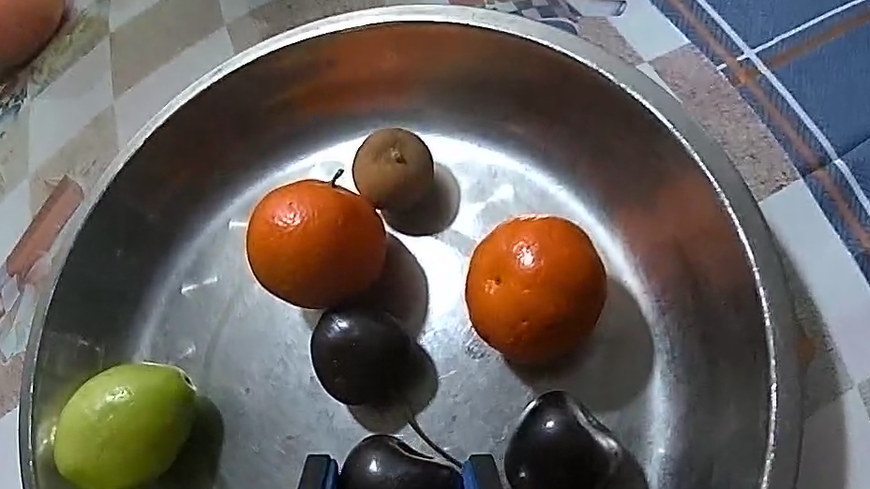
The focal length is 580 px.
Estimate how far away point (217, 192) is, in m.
0.20
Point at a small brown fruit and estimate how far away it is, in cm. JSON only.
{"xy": [393, 160], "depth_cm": 15.9}
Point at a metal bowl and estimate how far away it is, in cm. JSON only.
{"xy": [533, 122], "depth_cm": 16.0}
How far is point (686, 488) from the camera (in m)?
0.13
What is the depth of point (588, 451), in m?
0.12
